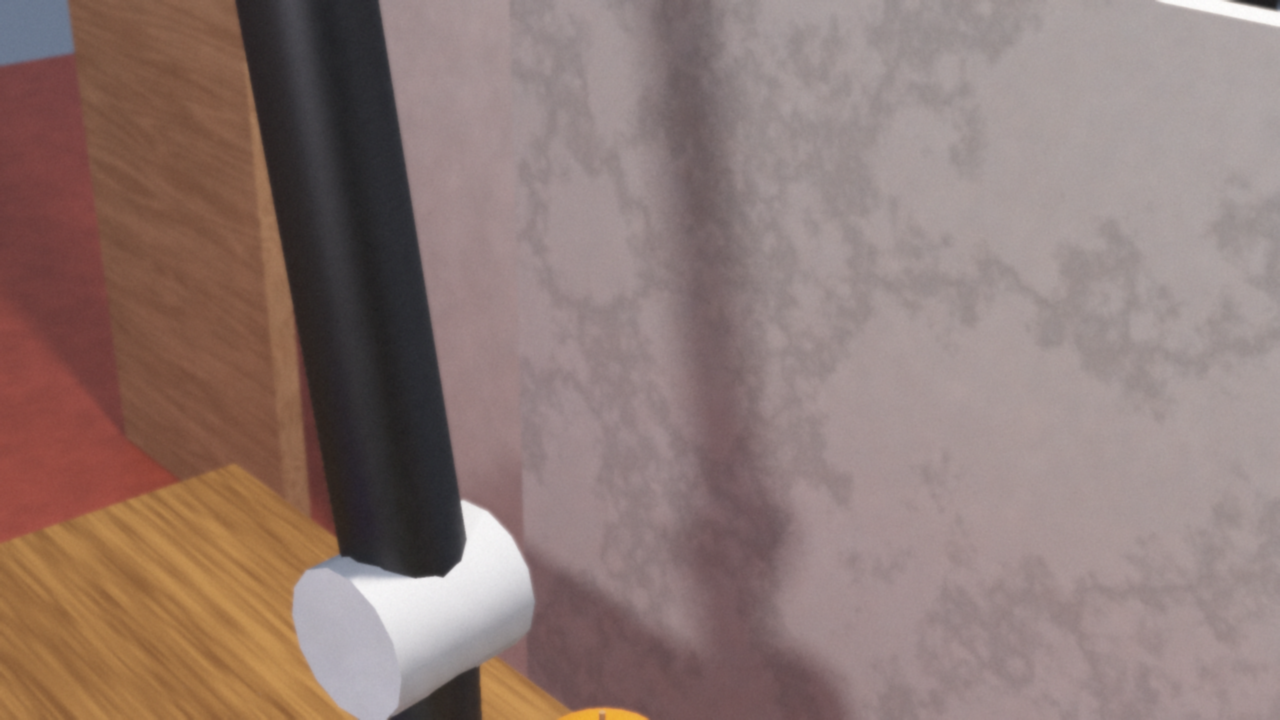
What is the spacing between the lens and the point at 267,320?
2176 millimetres

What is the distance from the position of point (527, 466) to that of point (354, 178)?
2.310 ft

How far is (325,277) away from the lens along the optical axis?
513 mm

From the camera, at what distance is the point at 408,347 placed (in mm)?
526

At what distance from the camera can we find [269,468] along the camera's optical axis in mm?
2293

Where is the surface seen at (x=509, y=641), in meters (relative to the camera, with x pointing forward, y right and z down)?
(0.573, -0.043, 0.093)

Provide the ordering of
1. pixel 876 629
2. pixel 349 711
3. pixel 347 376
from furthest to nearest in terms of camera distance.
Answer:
pixel 876 629 > pixel 349 711 > pixel 347 376

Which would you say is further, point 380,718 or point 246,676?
point 246,676

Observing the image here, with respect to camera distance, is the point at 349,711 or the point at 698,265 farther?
the point at 698,265

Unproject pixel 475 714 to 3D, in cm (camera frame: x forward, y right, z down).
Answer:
(57.9, -5.5, 11.9)

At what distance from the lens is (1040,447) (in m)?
0.837

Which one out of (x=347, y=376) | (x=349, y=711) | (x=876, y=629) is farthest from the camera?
(x=876, y=629)

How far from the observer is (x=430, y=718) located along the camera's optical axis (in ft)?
1.852

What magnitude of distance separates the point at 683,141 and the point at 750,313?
10.4 cm

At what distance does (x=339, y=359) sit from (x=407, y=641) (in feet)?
0.295

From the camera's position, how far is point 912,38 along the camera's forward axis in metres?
0.828

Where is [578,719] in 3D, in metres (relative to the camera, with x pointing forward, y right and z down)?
(0.684, -0.024, 0.142)

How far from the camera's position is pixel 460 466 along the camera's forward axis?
1.946 metres

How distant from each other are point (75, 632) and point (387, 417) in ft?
1.360

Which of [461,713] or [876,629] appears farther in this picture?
[876,629]

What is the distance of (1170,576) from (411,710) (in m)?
0.397

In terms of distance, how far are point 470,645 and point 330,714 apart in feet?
0.909

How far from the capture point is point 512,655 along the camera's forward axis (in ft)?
6.472
